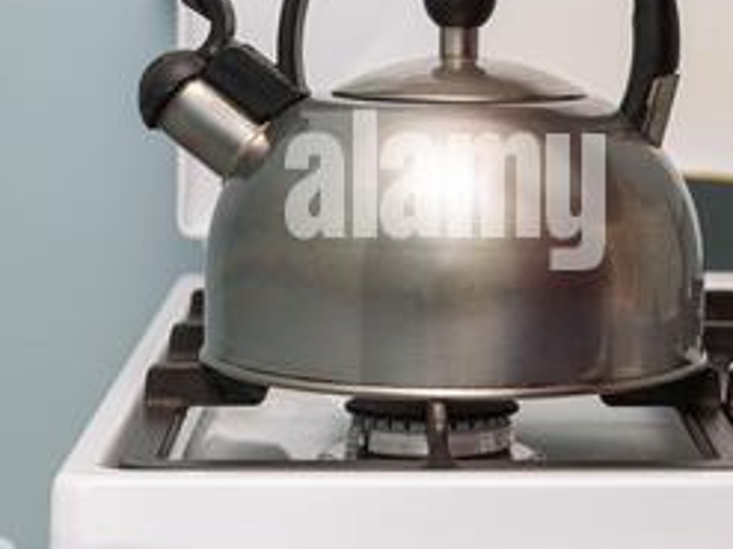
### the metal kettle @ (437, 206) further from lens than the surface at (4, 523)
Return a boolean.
False

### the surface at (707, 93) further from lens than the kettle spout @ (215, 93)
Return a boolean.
True

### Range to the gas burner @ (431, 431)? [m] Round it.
1.23

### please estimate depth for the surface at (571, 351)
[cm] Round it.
125

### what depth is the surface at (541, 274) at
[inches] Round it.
49

